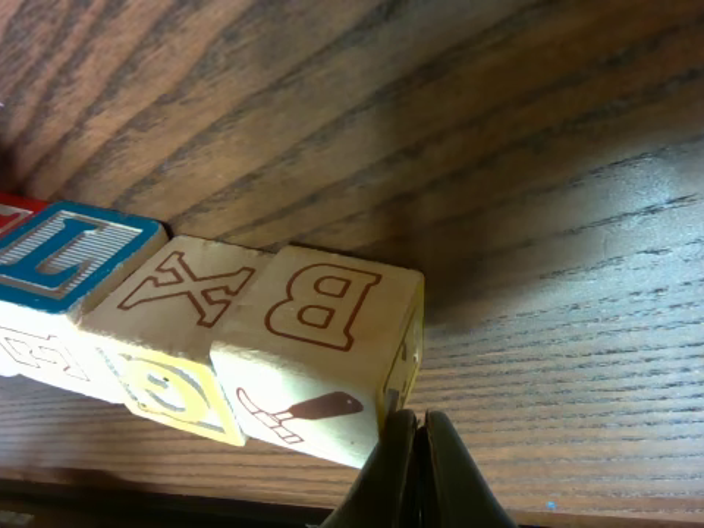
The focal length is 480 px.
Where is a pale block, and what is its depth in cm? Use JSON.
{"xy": [316, 349], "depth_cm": 8.0}
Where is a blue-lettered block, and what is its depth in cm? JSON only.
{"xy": [43, 276], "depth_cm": 9.4}
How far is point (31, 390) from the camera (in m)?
0.208
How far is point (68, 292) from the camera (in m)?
0.091
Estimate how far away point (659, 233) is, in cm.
7.6
